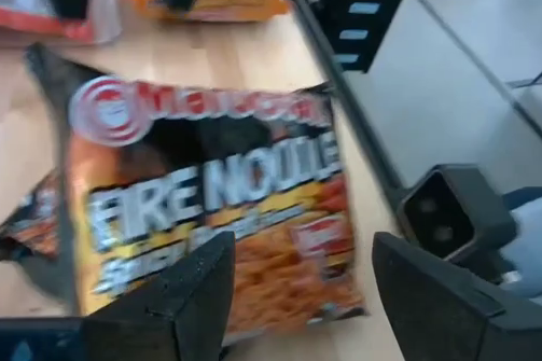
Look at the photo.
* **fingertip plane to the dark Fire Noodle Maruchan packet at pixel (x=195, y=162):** 19 mm
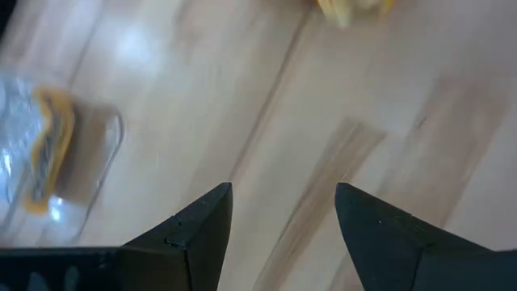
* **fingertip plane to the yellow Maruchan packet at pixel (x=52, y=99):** 147 mm
